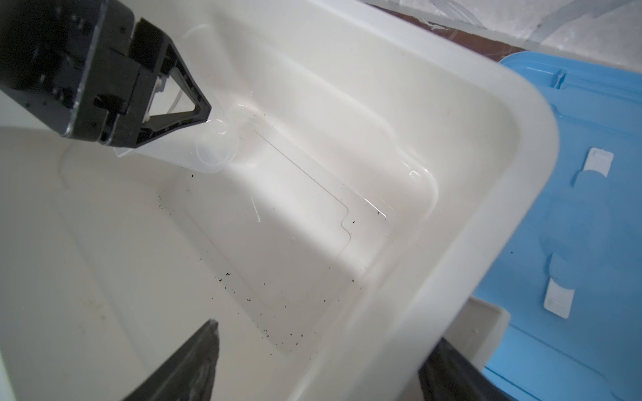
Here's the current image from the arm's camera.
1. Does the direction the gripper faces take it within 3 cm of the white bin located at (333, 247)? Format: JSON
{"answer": false}
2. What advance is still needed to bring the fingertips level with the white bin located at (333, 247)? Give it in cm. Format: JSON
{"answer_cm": 14}
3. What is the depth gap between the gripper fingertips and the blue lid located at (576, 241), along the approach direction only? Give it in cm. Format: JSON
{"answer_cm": 11}
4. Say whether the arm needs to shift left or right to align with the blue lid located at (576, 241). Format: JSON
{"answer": "right"}
